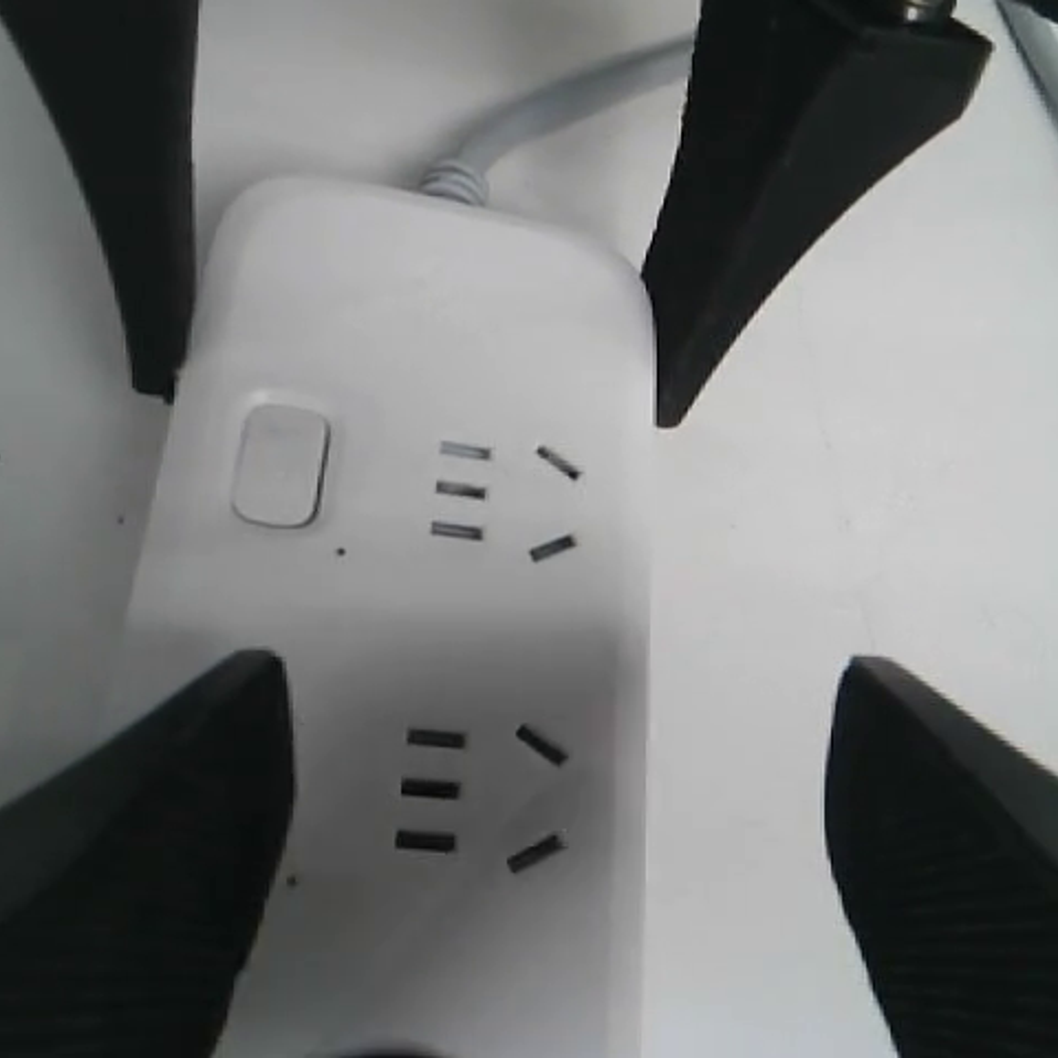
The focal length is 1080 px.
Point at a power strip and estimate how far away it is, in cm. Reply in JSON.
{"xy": [402, 497], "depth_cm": 15.1}
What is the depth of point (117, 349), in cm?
17.9
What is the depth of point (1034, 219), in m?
0.24
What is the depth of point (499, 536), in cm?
15.2
